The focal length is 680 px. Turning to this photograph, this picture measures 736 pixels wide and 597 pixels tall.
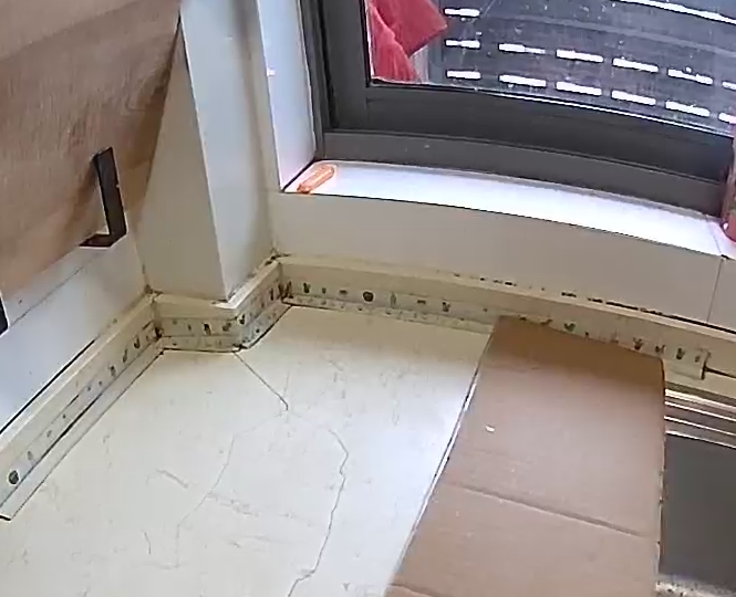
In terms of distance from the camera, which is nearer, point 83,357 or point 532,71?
point 83,357

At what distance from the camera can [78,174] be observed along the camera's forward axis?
0.455 metres

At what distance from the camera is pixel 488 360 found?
585 millimetres

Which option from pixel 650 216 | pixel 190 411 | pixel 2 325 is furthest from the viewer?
pixel 650 216

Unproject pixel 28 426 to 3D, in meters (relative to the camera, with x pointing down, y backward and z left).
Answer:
(0.090, -0.470, 0.261)

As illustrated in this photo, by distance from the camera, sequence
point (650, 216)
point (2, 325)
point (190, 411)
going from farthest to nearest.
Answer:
point (650, 216) → point (190, 411) → point (2, 325)

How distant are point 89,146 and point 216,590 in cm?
32.0

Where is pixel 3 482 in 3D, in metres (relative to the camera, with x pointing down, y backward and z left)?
(0.129, -0.443, 0.272)

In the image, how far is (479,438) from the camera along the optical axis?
498 mm

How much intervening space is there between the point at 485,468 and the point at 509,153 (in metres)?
0.364

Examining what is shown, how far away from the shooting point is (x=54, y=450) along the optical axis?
0.494m

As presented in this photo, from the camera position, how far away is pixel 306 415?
0.531 metres

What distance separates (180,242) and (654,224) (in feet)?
1.460

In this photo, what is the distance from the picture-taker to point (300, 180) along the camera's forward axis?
695 mm

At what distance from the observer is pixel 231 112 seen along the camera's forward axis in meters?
0.592

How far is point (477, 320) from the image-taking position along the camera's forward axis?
2.153ft

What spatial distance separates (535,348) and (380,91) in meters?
0.338

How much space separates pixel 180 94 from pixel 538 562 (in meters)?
0.440

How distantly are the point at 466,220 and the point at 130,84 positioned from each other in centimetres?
31.9

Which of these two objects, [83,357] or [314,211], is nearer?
[83,357]

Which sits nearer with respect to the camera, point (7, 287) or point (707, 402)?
point (7, 287)

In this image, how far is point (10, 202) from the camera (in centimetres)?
38.8

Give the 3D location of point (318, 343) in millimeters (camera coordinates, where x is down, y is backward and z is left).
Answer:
(41, -626, 46)
